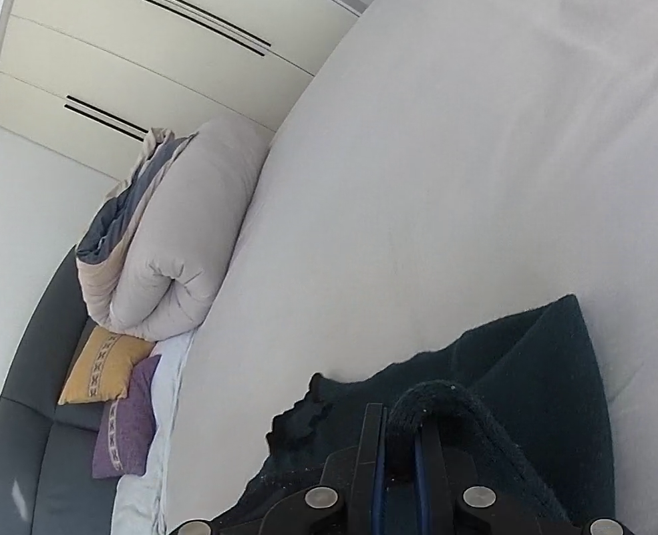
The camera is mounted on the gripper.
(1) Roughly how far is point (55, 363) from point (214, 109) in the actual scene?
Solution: About 145 centimeters apart.
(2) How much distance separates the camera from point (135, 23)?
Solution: The depth is 166 centimeters.
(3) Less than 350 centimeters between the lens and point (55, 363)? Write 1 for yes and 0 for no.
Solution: 1
